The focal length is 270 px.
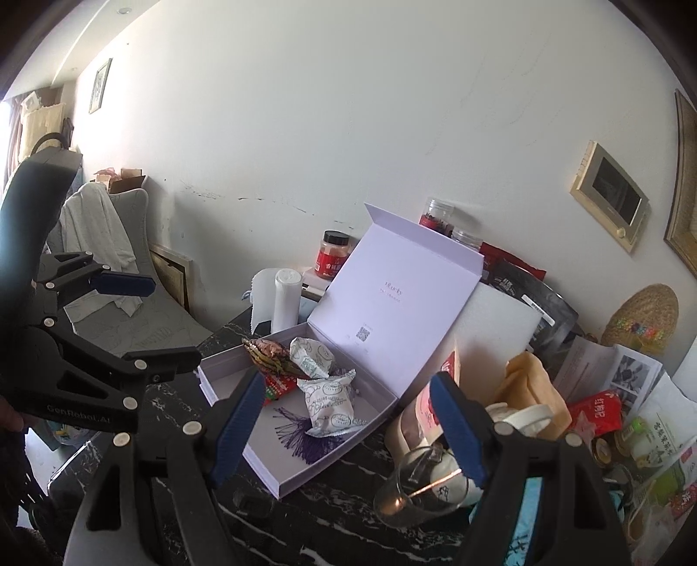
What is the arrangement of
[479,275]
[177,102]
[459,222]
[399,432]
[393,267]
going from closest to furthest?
[399,432], [479,275], [393,267], [459,222], [177,102]

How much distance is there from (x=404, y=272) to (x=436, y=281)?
0.057 metres

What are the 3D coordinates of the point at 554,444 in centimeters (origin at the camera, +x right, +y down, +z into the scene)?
(7.1, 4.9, 6.1)

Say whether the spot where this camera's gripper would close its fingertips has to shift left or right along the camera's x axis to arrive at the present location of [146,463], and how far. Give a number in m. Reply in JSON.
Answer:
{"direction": "left", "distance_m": 0.063}

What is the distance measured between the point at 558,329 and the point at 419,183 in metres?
0.407

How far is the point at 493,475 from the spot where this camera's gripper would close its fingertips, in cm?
8.6

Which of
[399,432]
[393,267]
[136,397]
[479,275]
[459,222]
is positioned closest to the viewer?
[136,397]

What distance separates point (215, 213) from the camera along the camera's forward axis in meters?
0.765

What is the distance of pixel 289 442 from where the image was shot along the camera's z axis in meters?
0.342

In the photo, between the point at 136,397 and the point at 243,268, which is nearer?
the point at 136,397

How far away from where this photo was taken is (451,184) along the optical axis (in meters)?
0.509

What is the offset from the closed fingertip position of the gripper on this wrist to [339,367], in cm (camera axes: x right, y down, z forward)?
(-1.5, 8.0, 33.1)

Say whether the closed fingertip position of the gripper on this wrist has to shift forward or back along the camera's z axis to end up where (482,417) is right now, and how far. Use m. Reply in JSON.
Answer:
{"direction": "back", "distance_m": 0.049}

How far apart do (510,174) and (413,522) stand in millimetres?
639

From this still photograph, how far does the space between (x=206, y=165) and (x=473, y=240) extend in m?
0.805

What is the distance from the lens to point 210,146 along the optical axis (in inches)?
26.37

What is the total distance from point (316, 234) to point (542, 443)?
66.7cm

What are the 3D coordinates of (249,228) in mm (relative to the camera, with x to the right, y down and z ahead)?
(-291, -216, 743)

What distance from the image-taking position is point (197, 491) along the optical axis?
0.152 ft

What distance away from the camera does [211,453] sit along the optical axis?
63 mm

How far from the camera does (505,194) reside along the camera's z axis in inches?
18.51

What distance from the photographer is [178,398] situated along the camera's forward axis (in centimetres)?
35.0

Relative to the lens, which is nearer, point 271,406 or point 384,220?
point 271,406

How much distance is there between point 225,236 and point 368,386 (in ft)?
2.164

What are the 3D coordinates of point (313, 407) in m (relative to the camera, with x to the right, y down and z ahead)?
(-0.047, 0.151, 0.357)

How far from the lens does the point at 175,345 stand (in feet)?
2.546

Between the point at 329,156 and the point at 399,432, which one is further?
the point at 329,156
